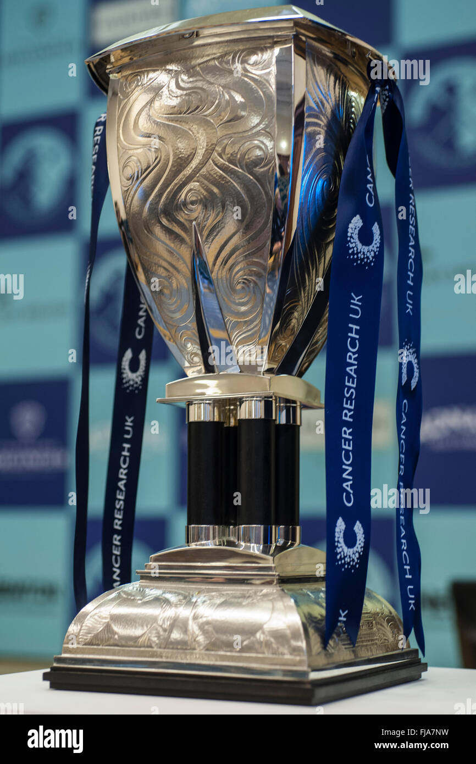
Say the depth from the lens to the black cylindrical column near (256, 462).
1.02 m
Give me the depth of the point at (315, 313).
1.08 m
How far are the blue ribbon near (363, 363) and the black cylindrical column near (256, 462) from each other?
0.11 m
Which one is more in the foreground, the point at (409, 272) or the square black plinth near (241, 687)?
the square black plinth near (241, 687)
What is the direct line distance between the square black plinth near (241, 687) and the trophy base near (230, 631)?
0.04 m
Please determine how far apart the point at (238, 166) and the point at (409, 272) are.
0.17 m
